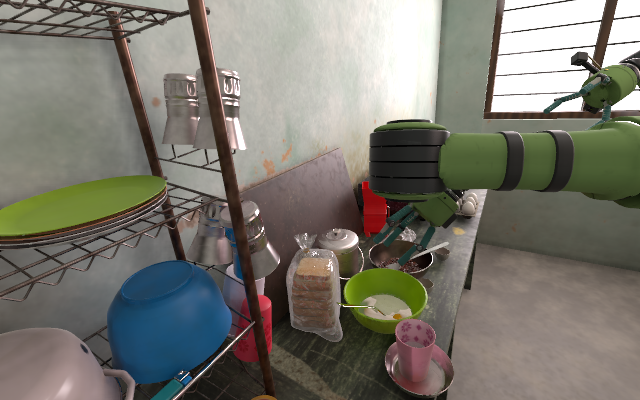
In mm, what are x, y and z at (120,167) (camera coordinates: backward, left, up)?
(-465, 306, 50)

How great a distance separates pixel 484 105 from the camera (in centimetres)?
217.4

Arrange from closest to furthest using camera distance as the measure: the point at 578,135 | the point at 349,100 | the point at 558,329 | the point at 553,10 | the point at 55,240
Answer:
the point at 55,240
the point at 578,135
the point at 349,100
the point at 558,329
the point at 553,10

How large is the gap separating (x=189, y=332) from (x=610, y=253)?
2757 millimetres

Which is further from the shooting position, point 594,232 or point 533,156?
point 594,232

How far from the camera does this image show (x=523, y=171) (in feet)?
1.014

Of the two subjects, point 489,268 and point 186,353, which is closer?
point 186,353

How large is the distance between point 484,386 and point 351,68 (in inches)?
58.67

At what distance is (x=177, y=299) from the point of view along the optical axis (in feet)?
1.210

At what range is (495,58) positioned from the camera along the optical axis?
2.049 metres

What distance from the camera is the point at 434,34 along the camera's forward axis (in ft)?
6.584

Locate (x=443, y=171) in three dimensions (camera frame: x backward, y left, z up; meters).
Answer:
(-0.319, -0.130, 0.030)

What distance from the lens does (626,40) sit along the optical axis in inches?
69.20

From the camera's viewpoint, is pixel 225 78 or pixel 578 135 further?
pixel 225 78

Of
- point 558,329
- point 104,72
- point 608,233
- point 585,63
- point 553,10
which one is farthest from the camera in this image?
point 608,233

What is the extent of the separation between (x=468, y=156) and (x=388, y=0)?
4.106ft

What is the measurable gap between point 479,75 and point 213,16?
2.090m

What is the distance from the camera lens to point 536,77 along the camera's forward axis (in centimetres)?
202.3

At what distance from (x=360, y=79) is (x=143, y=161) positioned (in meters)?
0.875

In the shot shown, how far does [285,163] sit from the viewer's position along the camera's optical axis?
81.6cm

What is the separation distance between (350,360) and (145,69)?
638 millimetres

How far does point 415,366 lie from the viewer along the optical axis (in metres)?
0.526

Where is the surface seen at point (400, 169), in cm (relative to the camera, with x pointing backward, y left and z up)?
(-32.2, -8.5, 3.2)
